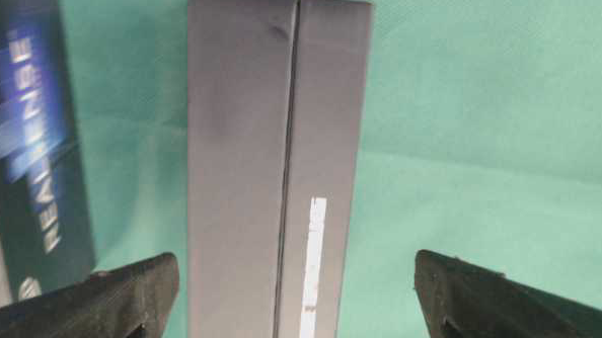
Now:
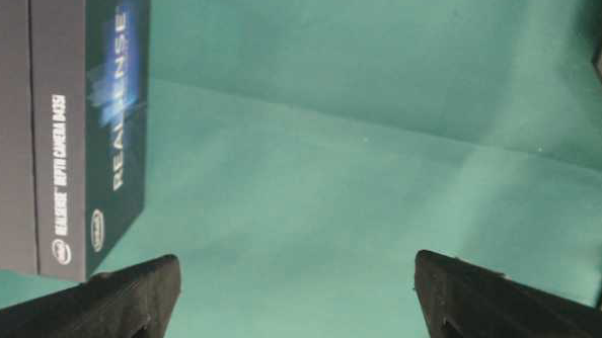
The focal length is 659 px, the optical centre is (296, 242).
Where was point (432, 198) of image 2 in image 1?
out of view
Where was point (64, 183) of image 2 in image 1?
[309, 302]
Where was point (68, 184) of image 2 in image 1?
[314, 303]
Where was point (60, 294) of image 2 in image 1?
on the gripper
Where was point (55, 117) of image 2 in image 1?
[306, 225]
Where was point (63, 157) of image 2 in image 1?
[311, 271]
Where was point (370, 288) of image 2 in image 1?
out of view
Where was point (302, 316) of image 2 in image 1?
out of view
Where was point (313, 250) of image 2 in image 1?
hidden
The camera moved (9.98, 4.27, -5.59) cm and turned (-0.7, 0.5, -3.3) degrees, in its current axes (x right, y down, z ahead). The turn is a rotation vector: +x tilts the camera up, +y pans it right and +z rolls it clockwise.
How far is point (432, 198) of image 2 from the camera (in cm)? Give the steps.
Same point in image 1: out of view, so can't triangulate
Depth by eye ≈ 36.4 cm
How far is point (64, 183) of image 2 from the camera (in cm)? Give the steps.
Same point in image 1: (309, 302)
Lens distortion: small
Corrected for the turn = (309, 302) rotated by (0.7, -0.5, 3.3) degrees = (300, 294)
Shift in x = 300 - 64 = 236 px
Pixels from centre = 300 - 296 = 4 px
Depth = (focal length * move right - pixels from centre * move ahead) / shift = (659 * 9.98 - 4 * (-5.59)) / 236 = (6576.82 - (-22.36)) / 236 = 6599.18 / 236 = 28.0 cm
